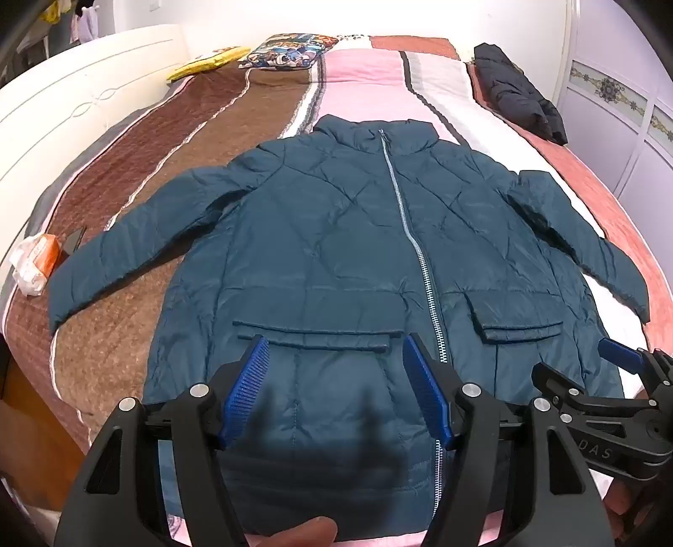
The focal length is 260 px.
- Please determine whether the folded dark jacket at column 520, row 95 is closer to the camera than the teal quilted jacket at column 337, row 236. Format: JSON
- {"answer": false}
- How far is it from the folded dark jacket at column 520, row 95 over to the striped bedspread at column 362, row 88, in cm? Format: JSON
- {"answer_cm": 66.5}
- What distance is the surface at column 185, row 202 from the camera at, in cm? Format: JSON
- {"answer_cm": 30.2}
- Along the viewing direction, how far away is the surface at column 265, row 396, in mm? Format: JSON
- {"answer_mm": 174}
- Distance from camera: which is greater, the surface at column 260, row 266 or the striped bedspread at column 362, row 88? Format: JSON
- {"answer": "striped bedspread at column 362, row 88"}
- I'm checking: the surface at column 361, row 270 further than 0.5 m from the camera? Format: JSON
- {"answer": false}
